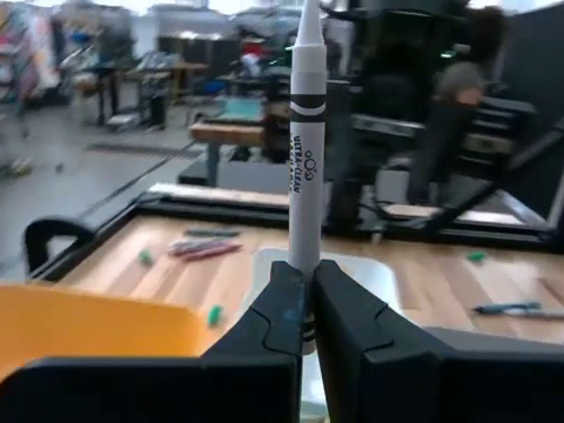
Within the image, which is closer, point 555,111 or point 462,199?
point 462,199

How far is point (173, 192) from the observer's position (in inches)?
29.59

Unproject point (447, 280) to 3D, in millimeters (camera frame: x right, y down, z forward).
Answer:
(228, 95, 530)

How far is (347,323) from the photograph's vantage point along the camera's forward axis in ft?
0.228

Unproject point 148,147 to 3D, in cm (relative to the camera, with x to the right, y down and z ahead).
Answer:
(-168.6, -80.9, 476.3)

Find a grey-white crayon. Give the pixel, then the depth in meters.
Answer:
[303, 140], 0.091 meters

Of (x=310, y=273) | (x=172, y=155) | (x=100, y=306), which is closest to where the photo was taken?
(x=310, y=273)

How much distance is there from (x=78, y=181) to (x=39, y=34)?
2.697m

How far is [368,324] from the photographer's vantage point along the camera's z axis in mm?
68

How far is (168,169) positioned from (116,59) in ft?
7.361

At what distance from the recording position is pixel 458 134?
25.1cm

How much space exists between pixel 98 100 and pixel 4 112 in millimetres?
1148

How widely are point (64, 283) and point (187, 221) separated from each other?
240 millimetres

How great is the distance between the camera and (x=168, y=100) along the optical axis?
531.4 centimetres

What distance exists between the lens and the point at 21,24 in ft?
15.310

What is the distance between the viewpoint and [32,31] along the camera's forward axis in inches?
186.55

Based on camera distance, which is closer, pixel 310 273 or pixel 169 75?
pixel 310 273

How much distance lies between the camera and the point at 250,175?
5.137ft
